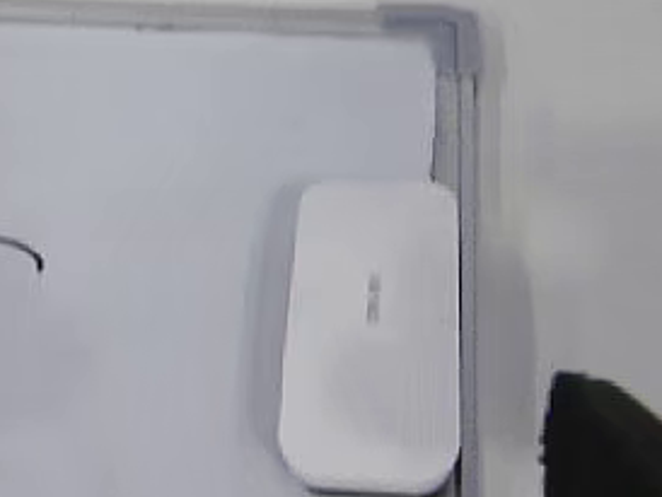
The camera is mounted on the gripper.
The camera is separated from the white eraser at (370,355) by 43.3 cm.
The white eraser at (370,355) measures 6.3 cm across.
